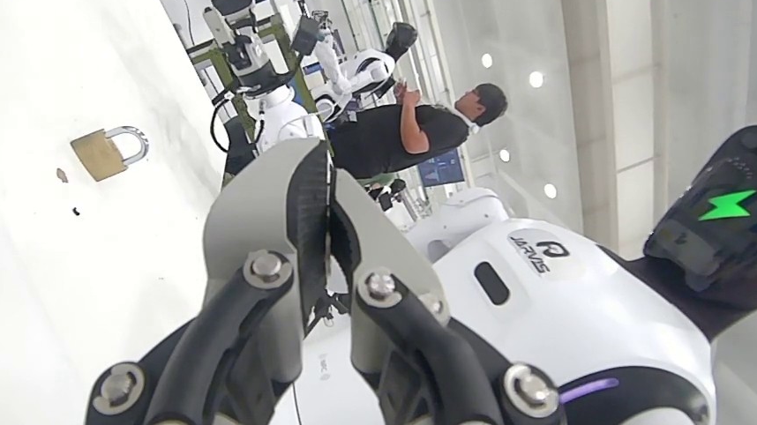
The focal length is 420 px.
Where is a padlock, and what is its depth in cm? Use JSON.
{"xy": [101, 156], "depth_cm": 39.2}
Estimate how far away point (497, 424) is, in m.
0.065
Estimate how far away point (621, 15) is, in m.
3.384
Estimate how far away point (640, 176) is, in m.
3.914
